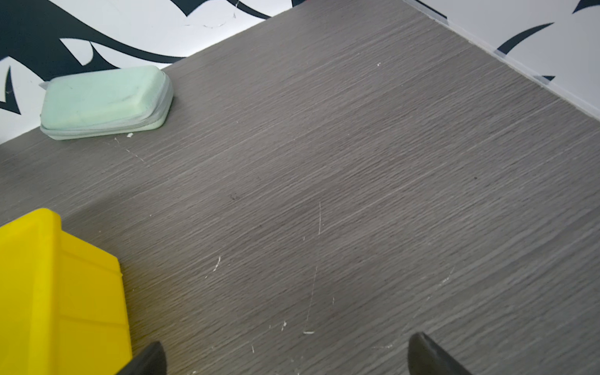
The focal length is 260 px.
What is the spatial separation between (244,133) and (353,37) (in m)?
0.187

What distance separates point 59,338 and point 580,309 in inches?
11.35

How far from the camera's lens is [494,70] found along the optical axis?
0.266m

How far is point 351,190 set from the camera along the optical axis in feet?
0.726

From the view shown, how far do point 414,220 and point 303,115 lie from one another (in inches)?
5.83

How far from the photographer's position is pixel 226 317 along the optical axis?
18.5 centimetres

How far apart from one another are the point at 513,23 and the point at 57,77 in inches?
23.05

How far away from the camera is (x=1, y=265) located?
0.546ft

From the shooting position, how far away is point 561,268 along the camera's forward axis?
17.0cm

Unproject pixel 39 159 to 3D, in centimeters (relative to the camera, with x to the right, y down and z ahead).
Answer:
(-33.9, -3.4, 32.7)

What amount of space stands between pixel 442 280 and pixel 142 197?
0.886 feet

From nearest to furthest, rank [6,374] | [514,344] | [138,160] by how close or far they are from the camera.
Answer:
[514,344] → [6,374] → [138,160]

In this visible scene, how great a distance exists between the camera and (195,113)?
0.312 m

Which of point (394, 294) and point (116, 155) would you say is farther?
point (116, 155)

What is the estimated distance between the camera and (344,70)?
30.6 centimetres

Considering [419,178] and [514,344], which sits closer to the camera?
[514,344]

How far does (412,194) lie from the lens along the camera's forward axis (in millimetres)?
212

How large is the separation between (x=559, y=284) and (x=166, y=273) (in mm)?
275

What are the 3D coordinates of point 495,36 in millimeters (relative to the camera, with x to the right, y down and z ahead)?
(240, -173, 333)

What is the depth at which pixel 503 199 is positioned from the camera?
199 millimetres

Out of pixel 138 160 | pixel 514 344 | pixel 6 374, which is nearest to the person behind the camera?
pixel 514 344

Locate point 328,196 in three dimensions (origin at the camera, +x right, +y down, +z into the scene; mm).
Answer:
(23, 8, 222)

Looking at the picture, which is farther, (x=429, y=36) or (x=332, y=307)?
(x=429, y=36)
